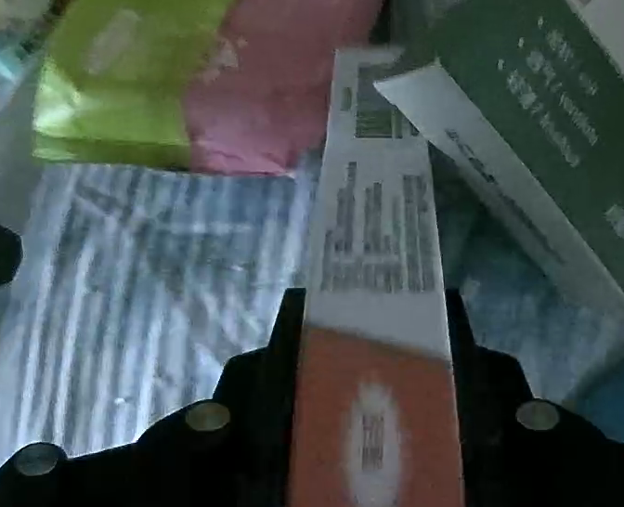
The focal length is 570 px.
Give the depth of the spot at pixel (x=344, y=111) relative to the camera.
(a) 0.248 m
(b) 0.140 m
(b)
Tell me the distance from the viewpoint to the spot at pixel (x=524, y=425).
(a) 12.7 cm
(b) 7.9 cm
(b)
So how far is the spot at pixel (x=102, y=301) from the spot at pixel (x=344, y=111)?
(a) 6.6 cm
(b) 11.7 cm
(b)
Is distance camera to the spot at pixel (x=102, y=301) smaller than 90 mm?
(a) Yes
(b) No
(b)
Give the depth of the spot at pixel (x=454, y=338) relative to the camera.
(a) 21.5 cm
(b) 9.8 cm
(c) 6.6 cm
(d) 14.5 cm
(b)
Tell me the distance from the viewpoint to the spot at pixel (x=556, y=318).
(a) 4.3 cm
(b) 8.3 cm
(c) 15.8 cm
(c)
